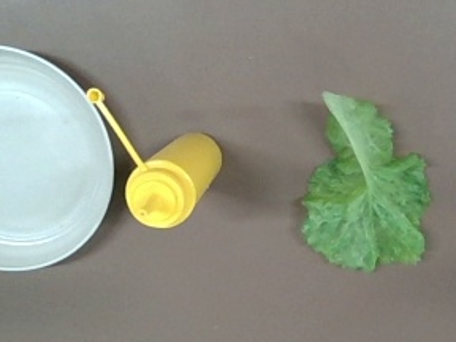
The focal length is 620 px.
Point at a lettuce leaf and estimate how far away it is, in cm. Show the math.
Position in the image: (369, 197)
Edges: (355, 268), (384, 118)
Size in pixels = √((384 − 355)² + (268 − 118)²) = 153 px
Real size ≈ 13.8 cm
Distance = focal length × real size ÷ size in pixels = 620 × 13.8 ÷ 153 = 55.9 cm
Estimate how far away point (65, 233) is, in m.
0.547
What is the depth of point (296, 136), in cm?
54.3
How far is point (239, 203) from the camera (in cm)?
55.7
